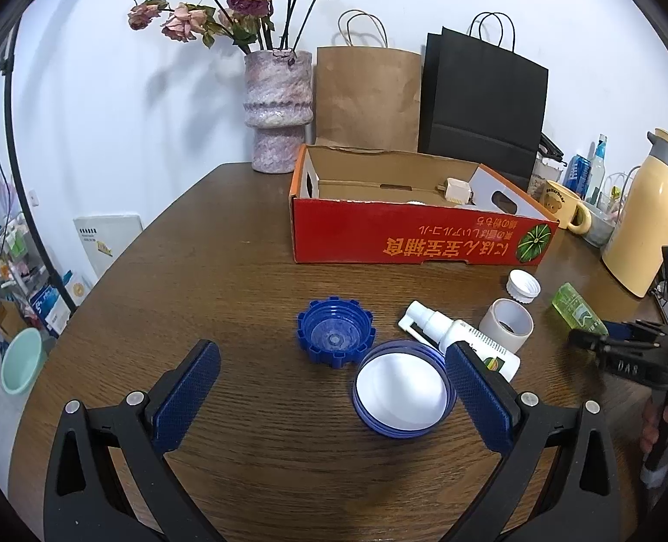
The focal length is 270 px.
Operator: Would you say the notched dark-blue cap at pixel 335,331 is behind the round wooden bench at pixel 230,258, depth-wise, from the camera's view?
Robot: No.
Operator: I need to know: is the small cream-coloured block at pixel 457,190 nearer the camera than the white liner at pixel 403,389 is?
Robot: No.
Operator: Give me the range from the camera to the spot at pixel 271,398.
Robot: The camera is 15.1 cm from the spot at pixel 271,398.
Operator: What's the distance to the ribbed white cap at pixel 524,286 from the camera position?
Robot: Roughly 22.6 cm.
